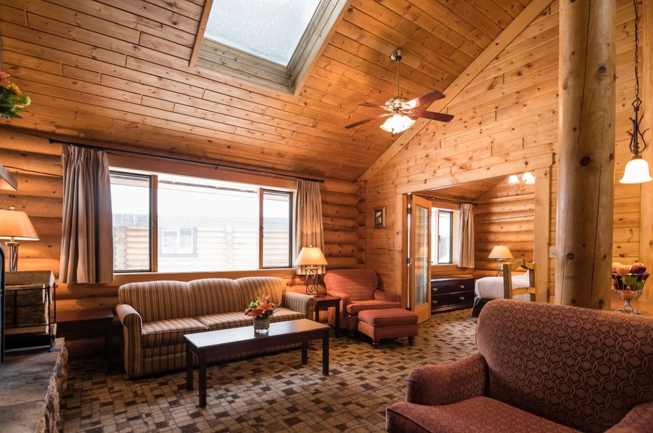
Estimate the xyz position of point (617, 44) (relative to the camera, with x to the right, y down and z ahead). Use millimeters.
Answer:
(2782, -1641, 3387)

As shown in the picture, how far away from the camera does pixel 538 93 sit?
3.91m

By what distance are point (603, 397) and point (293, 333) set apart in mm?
2343

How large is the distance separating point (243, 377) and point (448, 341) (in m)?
2.80

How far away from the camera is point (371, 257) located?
19.8ft

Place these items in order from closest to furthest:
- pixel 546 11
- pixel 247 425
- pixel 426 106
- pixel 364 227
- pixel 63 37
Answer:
pixel 247 425
pixel 63 37
pixel 546 11
pixel 426 106
pixel 364 227

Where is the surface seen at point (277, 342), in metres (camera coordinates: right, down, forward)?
(-0.45, 1.14, 3.22)

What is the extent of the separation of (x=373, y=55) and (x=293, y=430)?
3.69 metres

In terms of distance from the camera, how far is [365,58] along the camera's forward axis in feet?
13.1

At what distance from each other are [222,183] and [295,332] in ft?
8.62

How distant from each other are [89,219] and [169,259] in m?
1.11

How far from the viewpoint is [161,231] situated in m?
4.64

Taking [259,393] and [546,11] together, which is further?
[546,11]

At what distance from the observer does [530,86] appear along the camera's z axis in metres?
3.99

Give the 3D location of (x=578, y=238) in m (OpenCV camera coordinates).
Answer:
(1.35, 0.12, 1.90)

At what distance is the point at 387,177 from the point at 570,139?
3858 mm

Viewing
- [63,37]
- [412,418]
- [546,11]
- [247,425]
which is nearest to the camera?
[412,418]

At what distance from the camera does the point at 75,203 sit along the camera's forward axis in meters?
3.77

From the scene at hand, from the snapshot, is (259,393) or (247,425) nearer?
(247,425)

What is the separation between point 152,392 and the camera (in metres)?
3.05

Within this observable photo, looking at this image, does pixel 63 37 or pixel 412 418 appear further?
pixel 63 37

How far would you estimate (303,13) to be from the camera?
3.71 metres

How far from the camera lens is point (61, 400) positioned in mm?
2830
